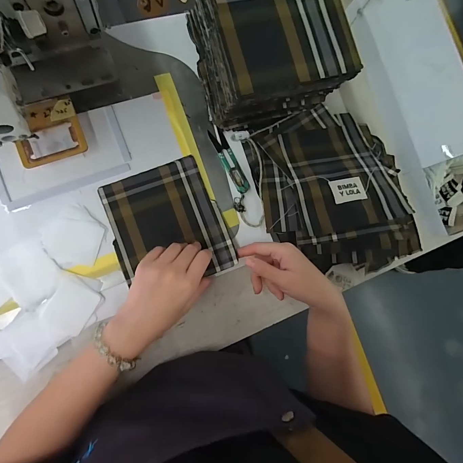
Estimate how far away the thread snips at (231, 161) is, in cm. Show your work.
Opposite edges: (209, 130), (242, 194)
Real size ≈ 10.6 cm
Apparent size = √((242 − 209)² + (194 − 130)²) = 72 px
Focal length ≈ 260 px
Distance = focal length × real size ÷ apparent size = 260 × 10.6 ÷ 72 = 38.3 cm
